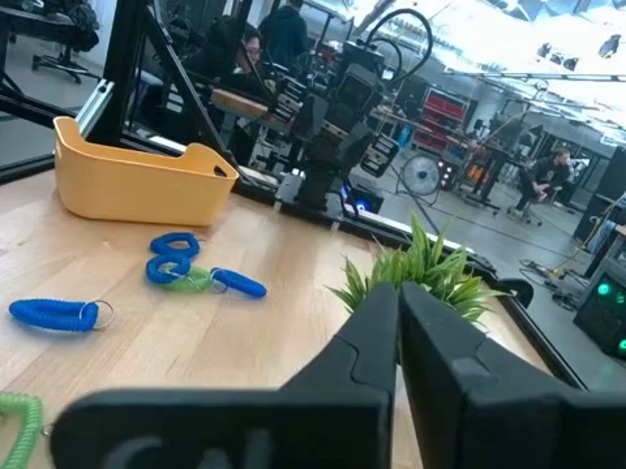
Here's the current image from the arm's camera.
Work out how far the surface at (556, 259) is from the camera's viewpoint. Answer in centimetres. 382.8
Can you tell if the surface at (466, 331) is more than 3.3 centimeters away from the camera? (yes/no) yes
How far is the surface at (570, 106) from where the picture was taken (centimetres)? 397.6
Out of the surface at (245, 366) and the surface at (5, 184), which one is the farther away? surface at (5, 184)
Is the surface at (193, 379) or the surface at (466, 85) the nearer one? surface at (193, 379)
What is the Euclidean distance between the surface at (193, 379) and the surface at (570, 106) (centimetres)? 470.4
